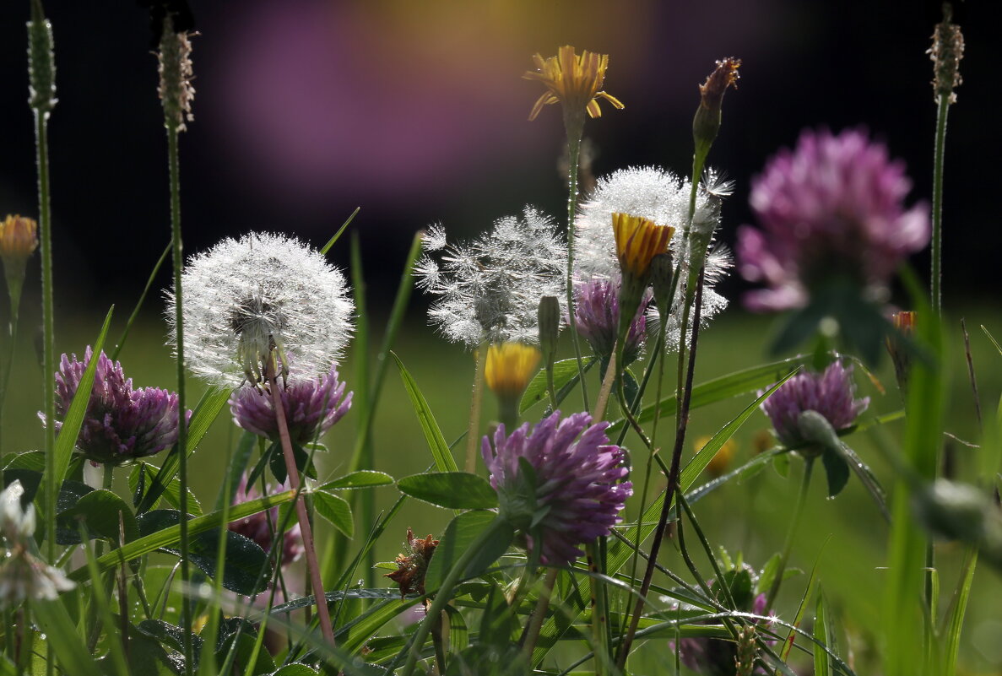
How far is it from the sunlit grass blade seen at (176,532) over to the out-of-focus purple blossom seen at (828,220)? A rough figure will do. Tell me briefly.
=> I get 7 in.
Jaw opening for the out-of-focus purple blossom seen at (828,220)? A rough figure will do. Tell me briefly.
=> Probably around 1 in.
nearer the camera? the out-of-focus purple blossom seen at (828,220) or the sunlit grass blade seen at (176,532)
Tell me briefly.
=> It's the out-of-focus purple blossom.
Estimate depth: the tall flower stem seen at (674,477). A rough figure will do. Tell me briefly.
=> Depth: 13 in.
